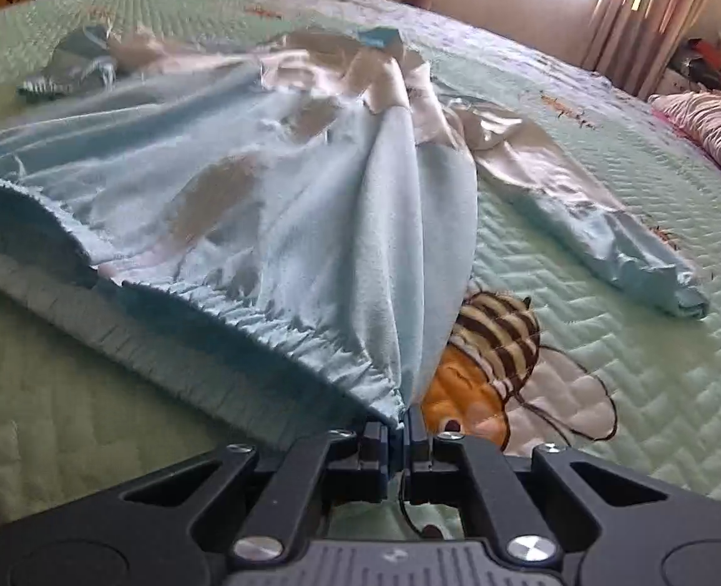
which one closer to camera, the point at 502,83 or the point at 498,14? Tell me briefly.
The point at 502,83 is in front.
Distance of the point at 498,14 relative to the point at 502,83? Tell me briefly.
Approximately 73.6in.
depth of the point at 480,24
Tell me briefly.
Its depth is about 85.7in.
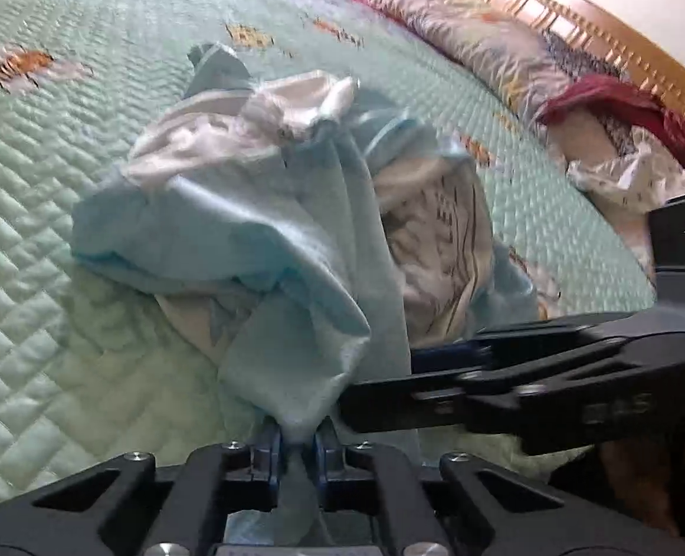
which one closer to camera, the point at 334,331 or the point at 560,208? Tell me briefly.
The point at 334,331 is in front.
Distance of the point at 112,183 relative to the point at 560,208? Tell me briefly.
Approximately 25.8in.
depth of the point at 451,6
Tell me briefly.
Its depth is about 49.5in.
